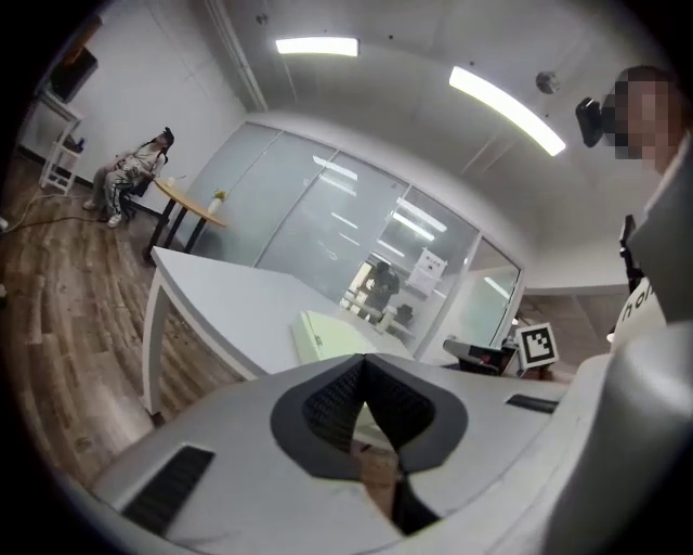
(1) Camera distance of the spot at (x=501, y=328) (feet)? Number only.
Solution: 5.6
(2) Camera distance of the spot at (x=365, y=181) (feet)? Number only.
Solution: 6.2
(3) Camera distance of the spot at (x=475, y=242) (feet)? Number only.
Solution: 6.0
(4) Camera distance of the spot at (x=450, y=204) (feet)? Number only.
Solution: 6.1
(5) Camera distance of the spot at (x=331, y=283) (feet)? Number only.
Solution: 5.8
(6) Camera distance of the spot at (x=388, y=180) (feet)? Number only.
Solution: 6.2
